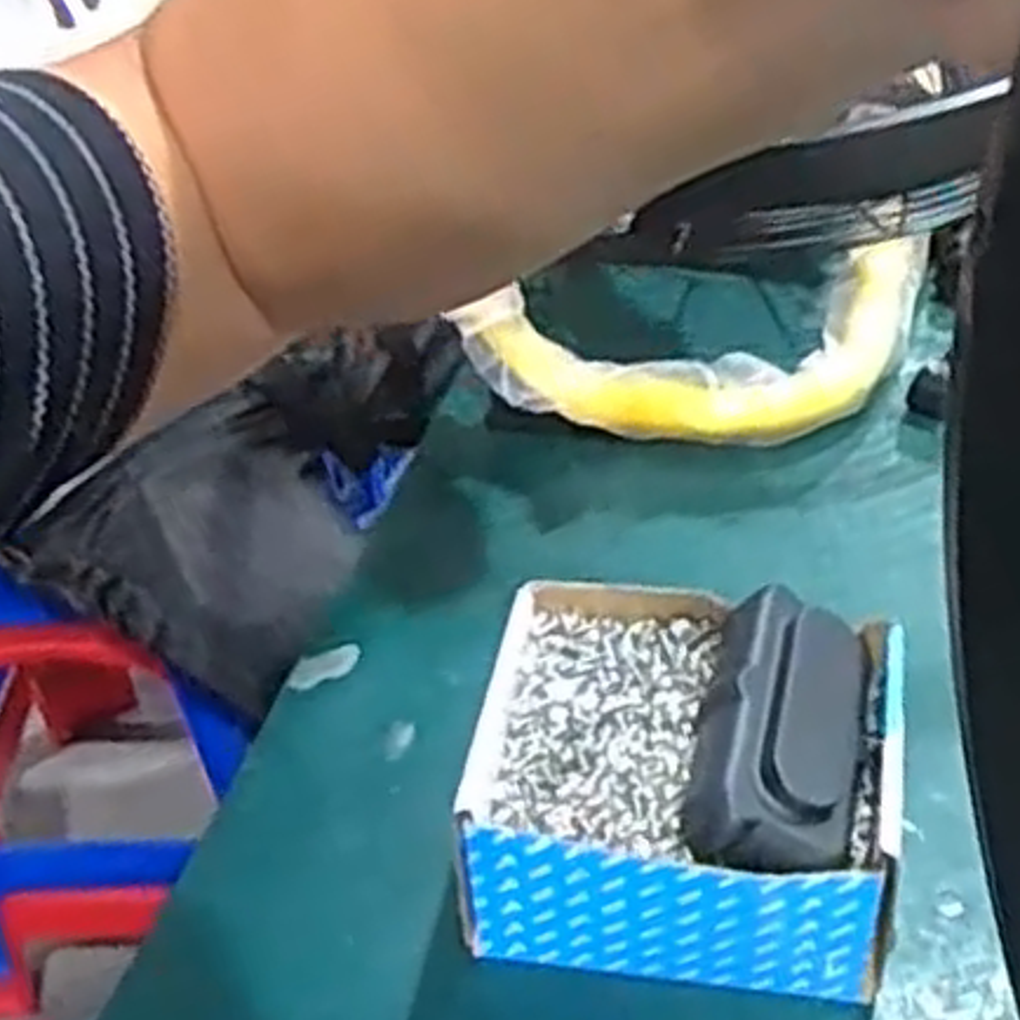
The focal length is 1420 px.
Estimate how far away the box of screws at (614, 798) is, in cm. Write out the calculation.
Edge pixels: (455, 793), (904, 793)
Physical span ~ 14.9 cm
Span in the image = 904 - 455 = 449 px
Depth = focal length * physical span / span in the image = 1420 * 14.9 / 449 = 47.1 cm
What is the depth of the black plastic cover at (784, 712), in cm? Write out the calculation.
Edge pixels: (786, 588), (751, 872)
Physical span ~ 8.9 cm
Span in the image = sqrt((786 - 751)**2 + (872 - 588)**2) = 286 px
Depth = focal length * physical span / span in the image = 1420 * 8.9 / 286 = 44.2 cm
